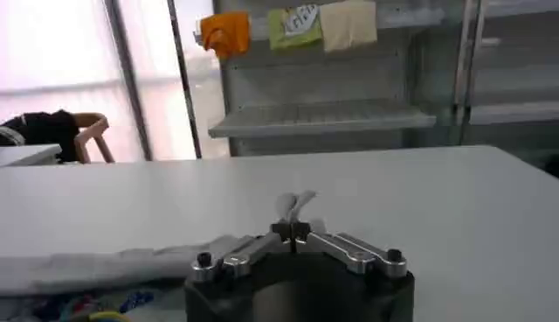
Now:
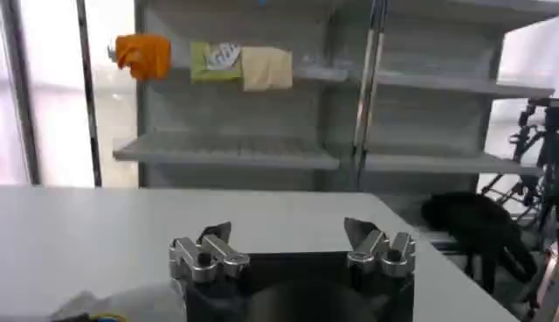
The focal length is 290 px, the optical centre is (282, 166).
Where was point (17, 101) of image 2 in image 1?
[129, 96]
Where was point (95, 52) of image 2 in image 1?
[183, 42]
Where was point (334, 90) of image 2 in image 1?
[424, 38]
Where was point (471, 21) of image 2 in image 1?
out of view
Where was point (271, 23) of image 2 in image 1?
out of view
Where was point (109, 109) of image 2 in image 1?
[200, 93]
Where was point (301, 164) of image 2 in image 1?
[392, 124]
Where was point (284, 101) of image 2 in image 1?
[367, 59]
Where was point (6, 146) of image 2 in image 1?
[127, 136]
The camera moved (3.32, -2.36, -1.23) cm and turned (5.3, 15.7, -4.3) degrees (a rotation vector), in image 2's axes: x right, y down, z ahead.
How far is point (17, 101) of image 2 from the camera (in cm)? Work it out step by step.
Same point in image 1: (129, 96)
Lens distortion: small
Without the rotation = (129, 96) rotated by (-5.3, -15.7, 4.3) degrees = (19, 96)
Disparity in y = 96 - 101 = -5 px, too small to triangulate
Depth ≈ 156.9 cm
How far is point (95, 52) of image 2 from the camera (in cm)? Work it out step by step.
Same point in image 1: (183, 42)
Lens distortion: small
Without the rotation = (183, 42) rotated by (-5.3, -15.7, 4.3) degrees = (99, 47)
Disparity in y = 47 - 52 = -5 px, too small to triangulate
Depth ≈ 152.8 cm
